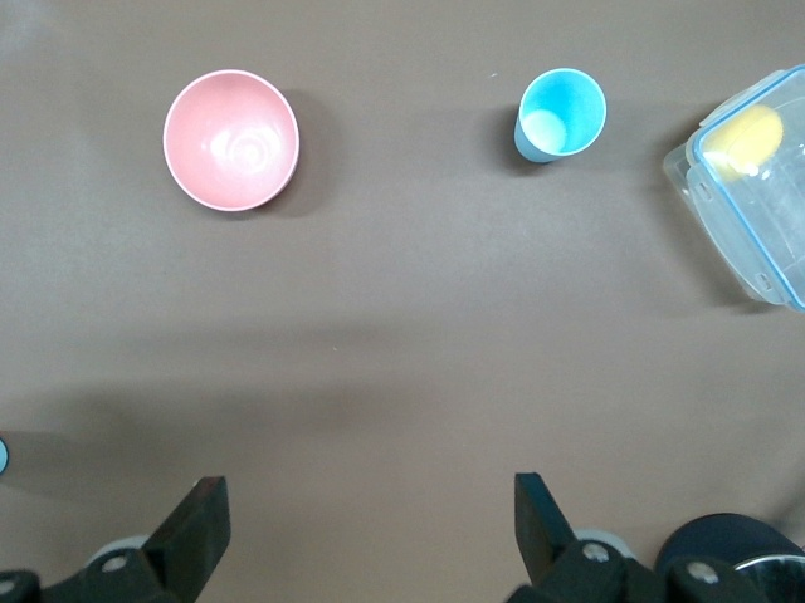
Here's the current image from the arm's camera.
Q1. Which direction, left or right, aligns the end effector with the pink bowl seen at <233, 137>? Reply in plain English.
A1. To center on the pink bowl seen at <233, 137>, the arm must translate left.

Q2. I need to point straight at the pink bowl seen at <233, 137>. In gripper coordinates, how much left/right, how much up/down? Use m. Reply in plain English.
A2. To line the gripper up with the pink bowl seen at <233, 137> in its own frame, it should move 0.166 m to the left and 0.192 m up.

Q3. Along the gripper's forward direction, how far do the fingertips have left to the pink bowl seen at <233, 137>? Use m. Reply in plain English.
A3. For the fingertips to be even with the pink bowl seen at <233, 137>, the arm must advance 0.369 m.

